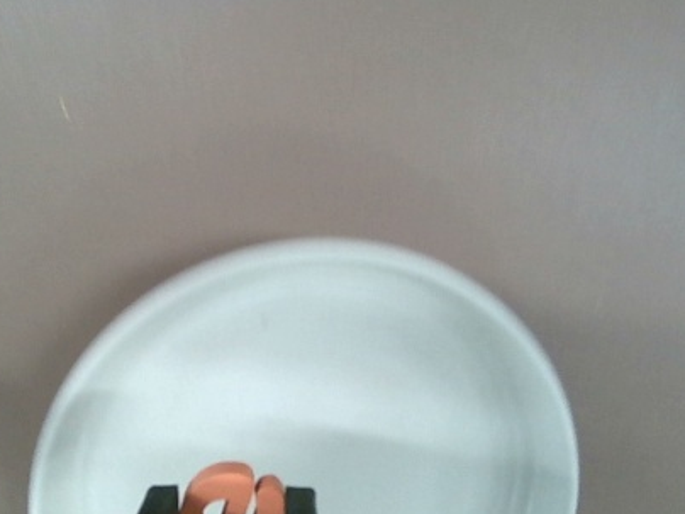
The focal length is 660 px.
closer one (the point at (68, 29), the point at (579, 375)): point at (68, 29)
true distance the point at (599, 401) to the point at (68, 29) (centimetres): 24
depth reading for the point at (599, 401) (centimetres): 27
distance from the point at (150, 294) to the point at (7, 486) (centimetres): 9
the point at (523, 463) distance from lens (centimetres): 26
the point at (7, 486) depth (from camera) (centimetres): 23
